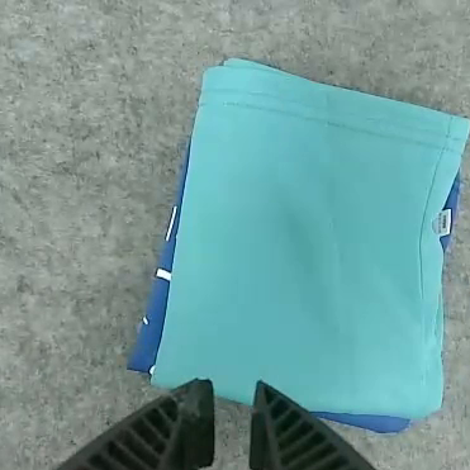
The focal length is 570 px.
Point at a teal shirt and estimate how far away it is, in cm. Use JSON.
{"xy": [321, 242], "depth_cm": 28.8}
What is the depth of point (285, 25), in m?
0.340
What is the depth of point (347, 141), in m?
0.293
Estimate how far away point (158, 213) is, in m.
0.314
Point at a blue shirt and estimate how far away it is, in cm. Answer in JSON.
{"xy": [156, 327], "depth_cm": 29.0}
